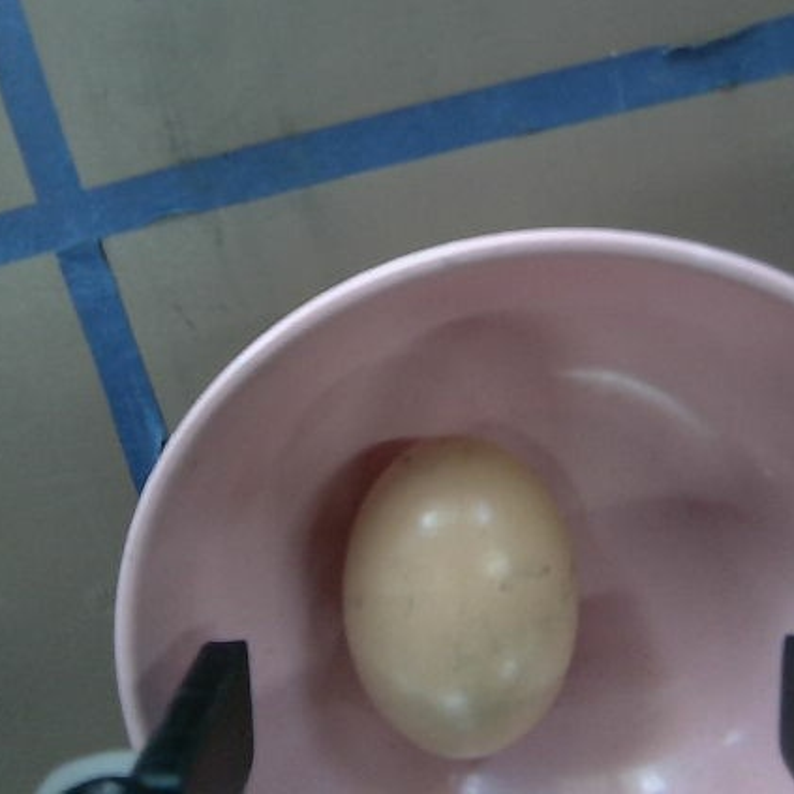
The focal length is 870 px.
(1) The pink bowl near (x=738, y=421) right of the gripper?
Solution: yes
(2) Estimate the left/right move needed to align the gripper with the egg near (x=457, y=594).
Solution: left: 0.4 inches
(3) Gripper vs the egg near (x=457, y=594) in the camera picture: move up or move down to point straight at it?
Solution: up
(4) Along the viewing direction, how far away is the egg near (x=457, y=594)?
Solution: approx. 5.8 inches
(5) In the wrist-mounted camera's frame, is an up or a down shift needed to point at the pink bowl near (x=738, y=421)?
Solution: up
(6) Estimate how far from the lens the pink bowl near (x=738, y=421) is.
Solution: approx. 6.1 inches
